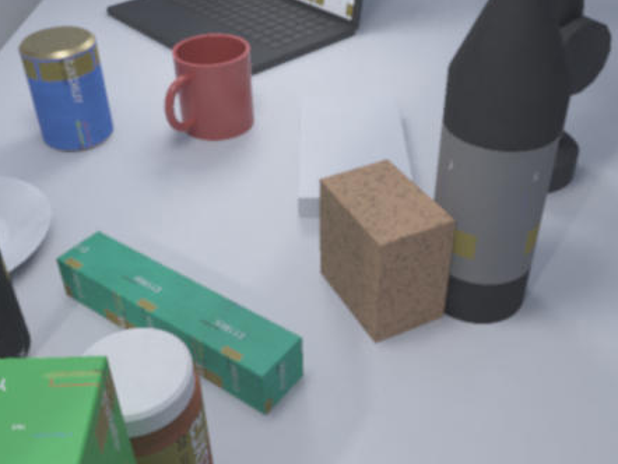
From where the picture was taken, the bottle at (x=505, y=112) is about 43.3 centimetres away.
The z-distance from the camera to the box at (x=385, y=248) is 47.4 centimetres.
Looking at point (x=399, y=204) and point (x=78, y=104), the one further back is point (x=78, y=104).
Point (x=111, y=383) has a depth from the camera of 28.2 centimetres.
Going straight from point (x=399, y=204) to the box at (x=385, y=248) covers 4.4 centimetres.
